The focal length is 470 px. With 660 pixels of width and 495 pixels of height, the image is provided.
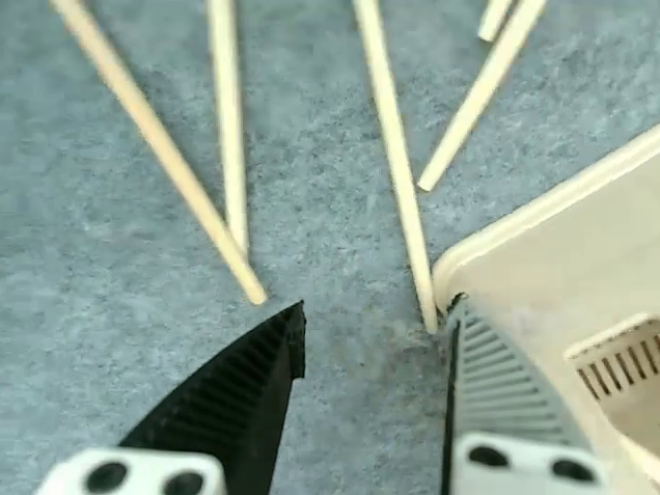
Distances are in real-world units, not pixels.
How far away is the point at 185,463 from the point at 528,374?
0.219 ft

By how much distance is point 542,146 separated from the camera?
0.153 metres

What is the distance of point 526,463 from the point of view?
7.5cm

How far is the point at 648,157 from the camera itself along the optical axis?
0.504 feet

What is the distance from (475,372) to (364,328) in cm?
9.7

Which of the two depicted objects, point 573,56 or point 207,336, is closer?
point 573,56

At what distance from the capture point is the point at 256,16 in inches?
4.97

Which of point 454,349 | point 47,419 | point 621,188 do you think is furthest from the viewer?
point 47,419

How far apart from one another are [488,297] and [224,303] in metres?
0.100

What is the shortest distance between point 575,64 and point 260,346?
0.120 meters

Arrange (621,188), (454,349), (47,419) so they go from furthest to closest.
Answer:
(47,419), (621,188), (454,349)

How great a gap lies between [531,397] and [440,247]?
0.086m

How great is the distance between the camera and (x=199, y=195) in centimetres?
15.6

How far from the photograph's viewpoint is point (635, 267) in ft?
0.543

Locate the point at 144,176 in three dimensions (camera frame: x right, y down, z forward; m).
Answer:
(-0.062, -0.023, 0.156)

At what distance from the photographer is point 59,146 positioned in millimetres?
148

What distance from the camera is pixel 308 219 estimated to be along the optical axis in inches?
6.57

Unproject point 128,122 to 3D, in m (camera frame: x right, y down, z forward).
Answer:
(-0.063, -0.039, 0.145)

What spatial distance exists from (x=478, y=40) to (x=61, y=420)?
23.6 cm

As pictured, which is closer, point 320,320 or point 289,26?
point 289,26

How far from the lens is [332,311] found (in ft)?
0.623

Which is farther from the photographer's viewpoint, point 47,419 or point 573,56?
point 47,419

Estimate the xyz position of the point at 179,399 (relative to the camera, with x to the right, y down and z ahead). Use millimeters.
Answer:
(-31, 31, 96)
